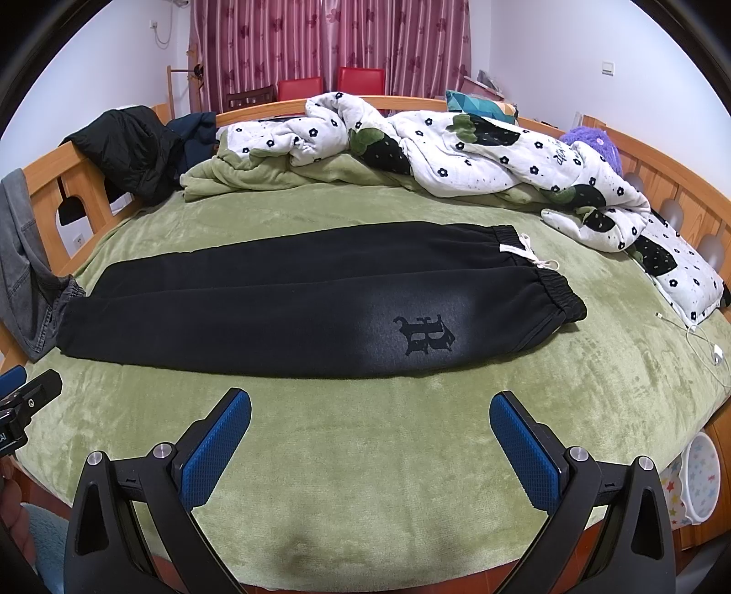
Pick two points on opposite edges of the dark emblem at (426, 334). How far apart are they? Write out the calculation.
True size ≈ 6.0 cm
Edge pixels: (403, 336), (452, 332)
Apparent size = √((452 − 403)² + (336 − 332)²) = 49 px
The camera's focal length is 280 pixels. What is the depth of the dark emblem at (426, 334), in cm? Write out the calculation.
Distance from the camera = focal length × true size ÷ apparent size = 280 × 6.0 ÷ 49 = 34.3 cm
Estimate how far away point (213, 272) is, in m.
0.448
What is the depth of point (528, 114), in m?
1.376
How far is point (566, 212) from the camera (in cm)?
61.3
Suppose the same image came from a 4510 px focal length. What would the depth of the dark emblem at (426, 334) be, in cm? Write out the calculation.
Distance from the camera = focal length × true size ÷ apparent size = 4510 × 6.0 ÷ 49 = 552.2 cm
